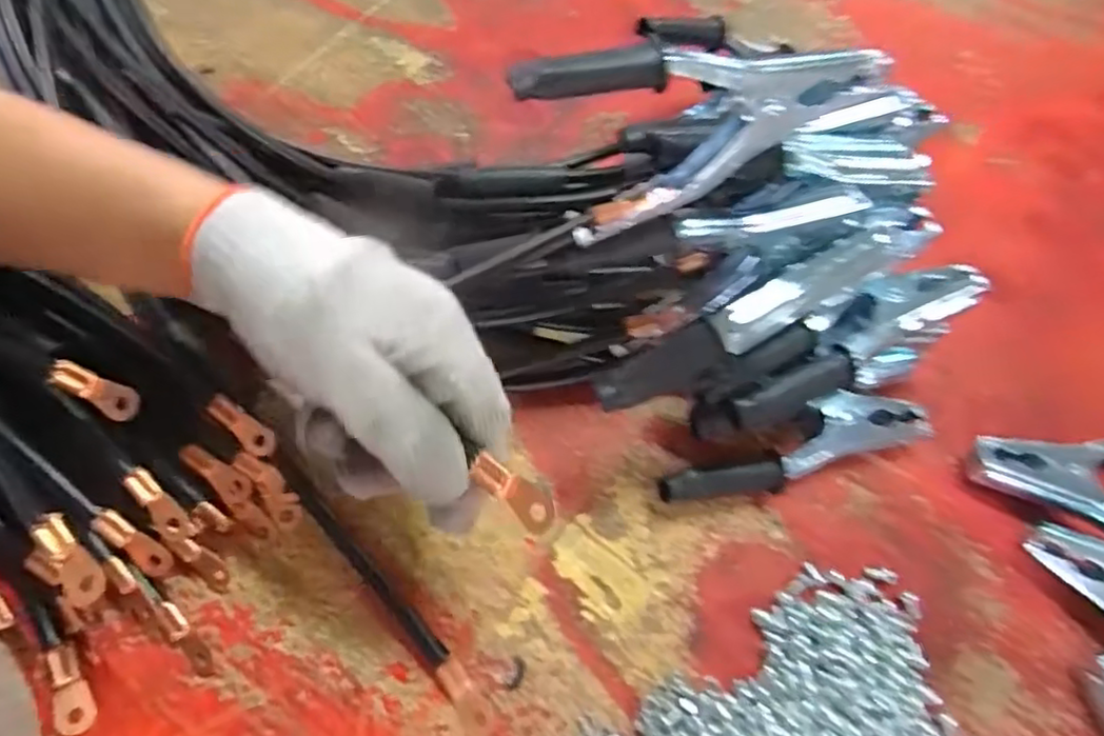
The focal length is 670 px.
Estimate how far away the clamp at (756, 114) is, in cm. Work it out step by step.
Edges: (576, 239), (905, 103)
Actual span ~ 14.9 cm
Span in pixels = sqrt((905 - 576)**2 + (239 - 103)**2) = 356 px
Depth = focal length * actual span / span in pixels = 670 * 14.9 / 356 = 28.0 cm
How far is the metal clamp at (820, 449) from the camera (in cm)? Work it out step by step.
Edges: (660, 498), (916, 405)
Actual span ~ 14.4 cm
Span in pixels = sqrt((916 - 660)**2 + (498 - 405)**2) = 272 px
Depth = focal length * actual span / span in pixels = 670 * 14.4 / 272 = 35.5 cm
